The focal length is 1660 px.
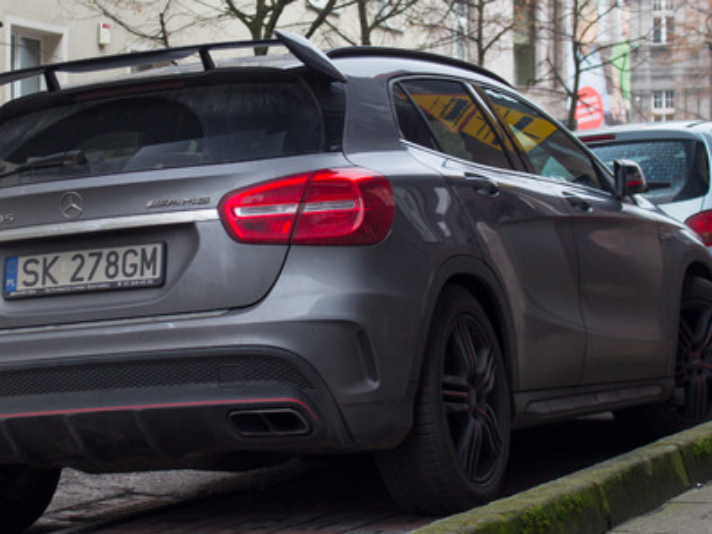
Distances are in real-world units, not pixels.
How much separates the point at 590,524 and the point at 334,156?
1346 millimetres

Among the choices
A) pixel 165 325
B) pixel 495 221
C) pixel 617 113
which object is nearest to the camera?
pixel 165 325

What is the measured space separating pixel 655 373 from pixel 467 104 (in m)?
1.63

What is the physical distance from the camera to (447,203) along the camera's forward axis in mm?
5514

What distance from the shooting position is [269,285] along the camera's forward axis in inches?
192

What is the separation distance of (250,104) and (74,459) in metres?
1.24

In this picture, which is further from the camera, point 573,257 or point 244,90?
point 573,257

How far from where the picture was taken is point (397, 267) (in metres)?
5.07

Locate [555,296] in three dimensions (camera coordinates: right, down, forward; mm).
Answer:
(742, 110, 6249)

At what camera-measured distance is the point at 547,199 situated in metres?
6.42

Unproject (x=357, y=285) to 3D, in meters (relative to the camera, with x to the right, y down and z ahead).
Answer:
(0.01, 0.06, 4.92)

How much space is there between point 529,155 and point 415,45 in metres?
26.7

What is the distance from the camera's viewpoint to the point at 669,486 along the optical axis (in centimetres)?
571

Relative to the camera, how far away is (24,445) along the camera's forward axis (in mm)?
5046

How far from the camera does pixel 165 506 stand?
19.9 feet

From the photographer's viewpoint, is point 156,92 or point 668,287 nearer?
point 156,92

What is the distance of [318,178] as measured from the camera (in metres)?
4.98

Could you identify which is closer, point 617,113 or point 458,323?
point 458,323

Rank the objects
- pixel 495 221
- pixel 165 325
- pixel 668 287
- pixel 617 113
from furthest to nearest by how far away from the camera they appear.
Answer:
pixel 617 113, pixel 668 287, pixel 495 221, pixel 165 325

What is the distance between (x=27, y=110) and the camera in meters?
5.61

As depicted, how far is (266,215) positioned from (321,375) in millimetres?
502

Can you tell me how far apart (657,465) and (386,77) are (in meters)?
1.59

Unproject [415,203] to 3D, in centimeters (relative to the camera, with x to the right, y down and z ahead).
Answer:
(19, -20, 527)
